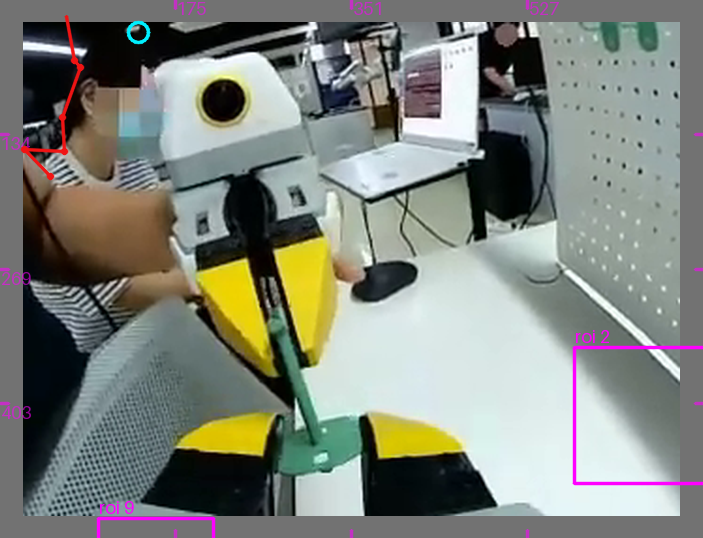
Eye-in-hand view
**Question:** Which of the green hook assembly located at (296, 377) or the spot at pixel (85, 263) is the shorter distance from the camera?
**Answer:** the green hook assembly located at (296, 377)

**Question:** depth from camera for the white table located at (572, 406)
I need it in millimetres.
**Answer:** roughly 315 millimeters

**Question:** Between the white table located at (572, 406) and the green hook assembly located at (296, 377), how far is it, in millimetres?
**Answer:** roughly 315 millimeters

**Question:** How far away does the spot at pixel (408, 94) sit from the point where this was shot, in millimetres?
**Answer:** roughly 929 millimeters

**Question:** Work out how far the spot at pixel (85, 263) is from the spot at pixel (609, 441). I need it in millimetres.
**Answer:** roughly 488 millimeters

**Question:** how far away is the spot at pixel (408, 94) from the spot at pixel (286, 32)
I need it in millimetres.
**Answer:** roughly 4513 millimeters

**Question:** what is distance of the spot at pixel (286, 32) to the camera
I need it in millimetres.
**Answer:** roughly 4466 millimeters

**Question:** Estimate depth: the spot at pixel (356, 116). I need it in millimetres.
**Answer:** roughly 4273 millimeters

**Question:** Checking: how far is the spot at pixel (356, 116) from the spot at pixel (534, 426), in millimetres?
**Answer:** roughly 4379 millimeters

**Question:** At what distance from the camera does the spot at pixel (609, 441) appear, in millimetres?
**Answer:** roughly 265 millimeters

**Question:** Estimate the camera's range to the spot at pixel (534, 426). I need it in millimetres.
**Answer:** roughly 309 millimeters

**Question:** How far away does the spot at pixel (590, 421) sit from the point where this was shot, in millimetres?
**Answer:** roughly 291 millimeters

